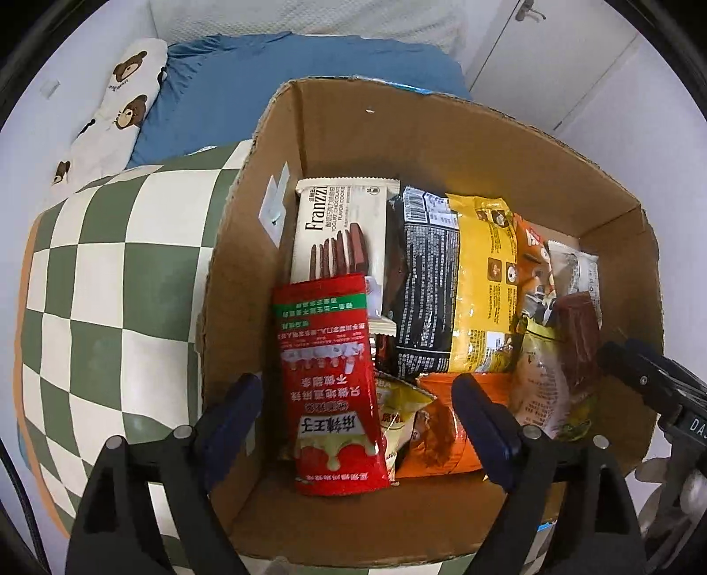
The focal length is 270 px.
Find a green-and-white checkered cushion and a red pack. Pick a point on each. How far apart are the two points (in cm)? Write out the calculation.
Green-and-white checkered cushion: at (121, 256), depth ≈ 16.9 cm
Red pack: at (322, 316), depth ≈ 15.3 cm
Offset across the image ≈ 18.9 cm
Depth offset = 16.9 - 15.3 = 1.6 cm
Straight-line distance = sqrt(offset across the image^2 + depth offset^2) = sqrt(18.9^2 + 1.6^2) = 19.0 cm
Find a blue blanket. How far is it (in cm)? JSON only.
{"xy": [239, 92], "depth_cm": 63.4}
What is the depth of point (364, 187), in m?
0.177
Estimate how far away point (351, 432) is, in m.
0.140
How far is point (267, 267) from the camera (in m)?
0.151
